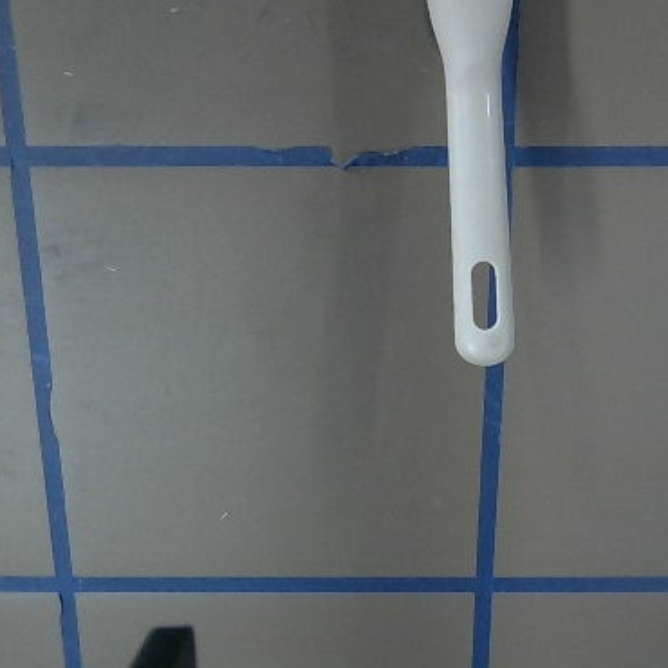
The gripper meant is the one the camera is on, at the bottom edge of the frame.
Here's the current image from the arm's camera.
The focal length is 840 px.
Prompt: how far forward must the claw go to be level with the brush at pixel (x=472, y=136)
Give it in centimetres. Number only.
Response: 19.2

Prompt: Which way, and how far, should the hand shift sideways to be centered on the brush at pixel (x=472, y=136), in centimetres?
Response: 2.2 right

